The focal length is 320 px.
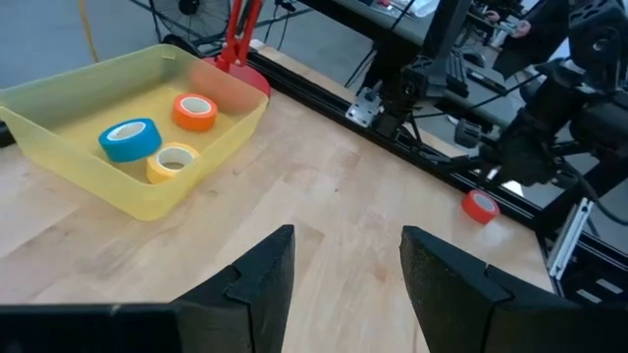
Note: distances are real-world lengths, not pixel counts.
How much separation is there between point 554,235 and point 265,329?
27.89 inches

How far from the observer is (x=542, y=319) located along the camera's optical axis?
4.7cm

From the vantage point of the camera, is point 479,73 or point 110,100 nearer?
point 110,100

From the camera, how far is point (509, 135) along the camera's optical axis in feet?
1.513

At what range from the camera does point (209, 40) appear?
238.7 cm

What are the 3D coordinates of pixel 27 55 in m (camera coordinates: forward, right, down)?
(1.727, -1.582, -0.683)

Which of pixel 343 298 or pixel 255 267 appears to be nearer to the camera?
pixel 255 267

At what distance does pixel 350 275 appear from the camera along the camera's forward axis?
385 mm

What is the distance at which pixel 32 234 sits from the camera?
285mm

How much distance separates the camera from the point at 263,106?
470 millimetres

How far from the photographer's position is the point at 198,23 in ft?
7.553

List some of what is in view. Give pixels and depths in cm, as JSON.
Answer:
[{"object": "red tape roll", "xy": [480, 205], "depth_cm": 56.6}]

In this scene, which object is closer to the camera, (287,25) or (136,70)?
(136,70)

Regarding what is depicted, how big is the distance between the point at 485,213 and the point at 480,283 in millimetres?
566

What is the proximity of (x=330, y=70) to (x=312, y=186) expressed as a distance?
270.6cm

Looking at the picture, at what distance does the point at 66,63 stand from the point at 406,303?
2.242 metres

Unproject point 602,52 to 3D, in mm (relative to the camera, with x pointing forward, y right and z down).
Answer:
(365, 332, -148)

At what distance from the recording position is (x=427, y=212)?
0.536 metres
